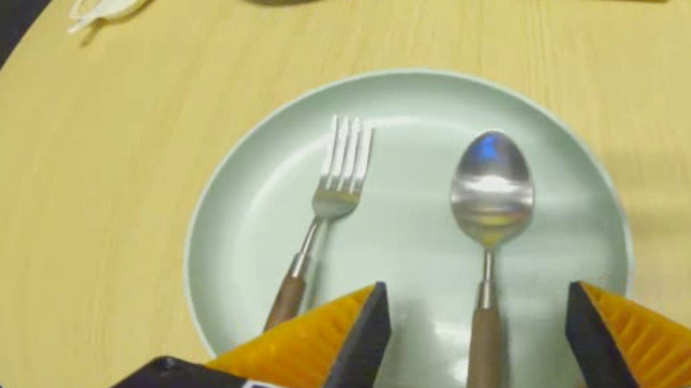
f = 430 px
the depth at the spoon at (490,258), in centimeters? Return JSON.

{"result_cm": 18.8}

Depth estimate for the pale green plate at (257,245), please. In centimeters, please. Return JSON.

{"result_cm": 22.8}

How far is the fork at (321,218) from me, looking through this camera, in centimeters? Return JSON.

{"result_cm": 22.1}

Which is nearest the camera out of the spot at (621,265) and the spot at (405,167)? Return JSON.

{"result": "spot at (621,265)"}

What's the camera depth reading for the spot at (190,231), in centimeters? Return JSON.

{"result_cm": 21.7}

